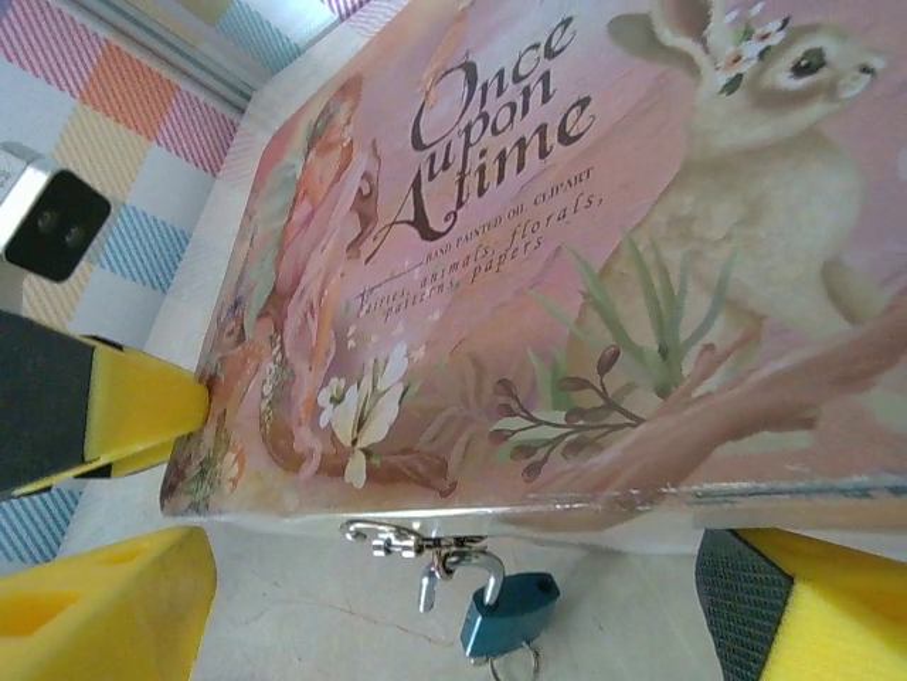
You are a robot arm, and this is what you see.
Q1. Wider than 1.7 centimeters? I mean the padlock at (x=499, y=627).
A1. Yes

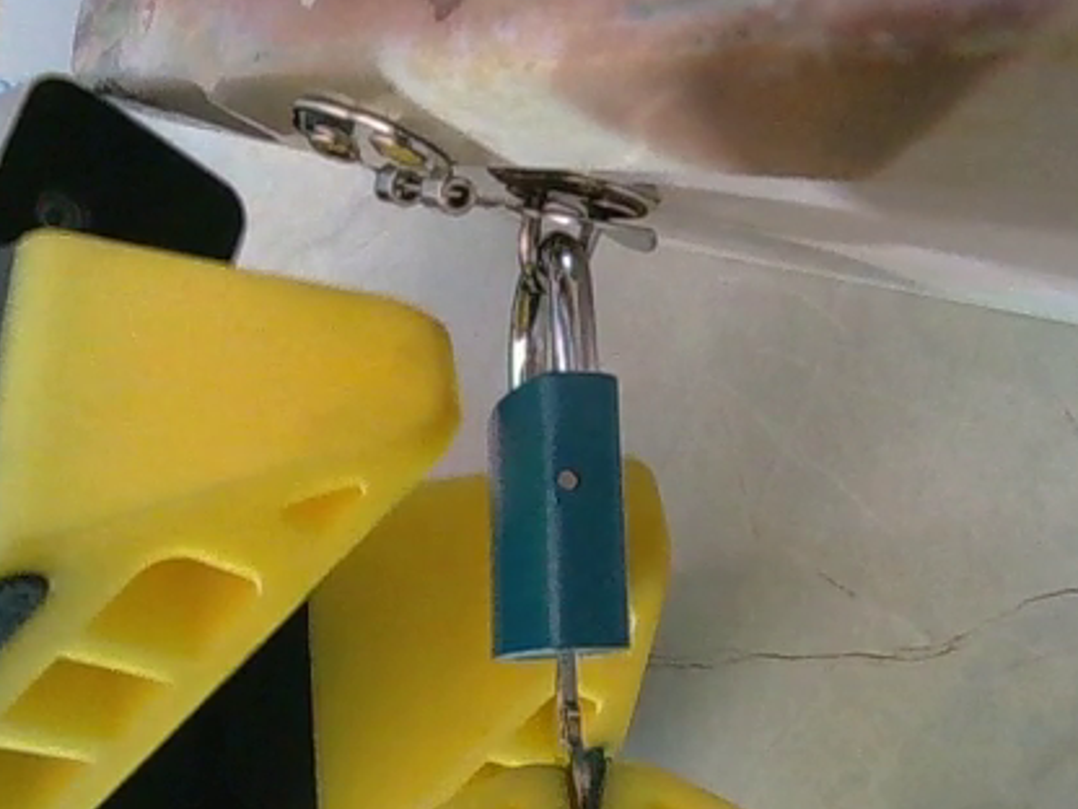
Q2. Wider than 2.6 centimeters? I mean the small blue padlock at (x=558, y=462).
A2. No

